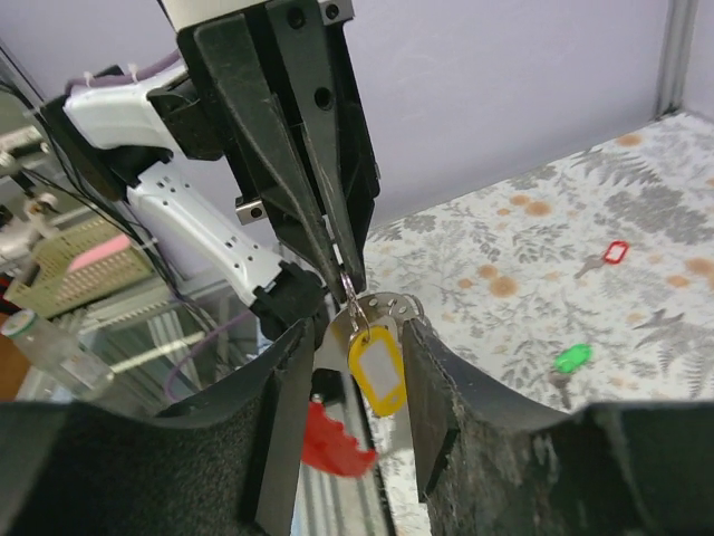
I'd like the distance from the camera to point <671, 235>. about 595mm
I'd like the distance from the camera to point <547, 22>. about 711mm
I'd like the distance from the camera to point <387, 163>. about 813mm
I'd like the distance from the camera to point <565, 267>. about 610mm
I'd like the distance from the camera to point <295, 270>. about 542mm
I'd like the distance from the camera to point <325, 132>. about 178mm
